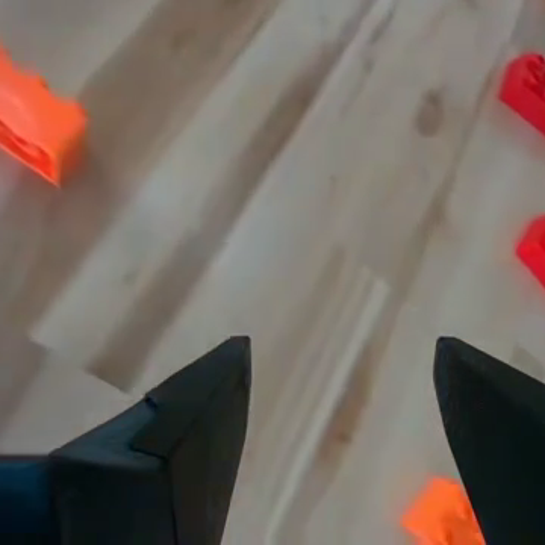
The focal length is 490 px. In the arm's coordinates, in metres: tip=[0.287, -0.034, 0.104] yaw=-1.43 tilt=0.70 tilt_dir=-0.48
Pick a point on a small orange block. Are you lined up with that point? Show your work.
Small orange block: at (439, 521)
Where the gripper would land if lowered vertically: (209, 372)
Error right in the picture ≈ 0.107 m
Error up in the picture ≈ -0.069 m
Picture right, in the arm's axes = (cos(yaw), sin(yaw)) = (cos(-1.43), sin(-1.43)) = (0.140, -0.990)
Picture up, in the arm's axes = (-sin(yaw), cos(yaw)) = (0.990, 0.140)
Move = error right × picture right + error up × picture up = 0.107 × (0.140, -0.990) + (-0.069) × (0.990, 0.140) = (-0.053, -0.116) m
New position = tip + move = (0.287, -0.034) + (-0.053, -0.116) = (0.234, -0.150) m
Distance to move = √((-0.053)² + (-0.116)²) = 0.128 m
Lined up (within 0.02 m)? 0.128 ≥ 0.02, so no
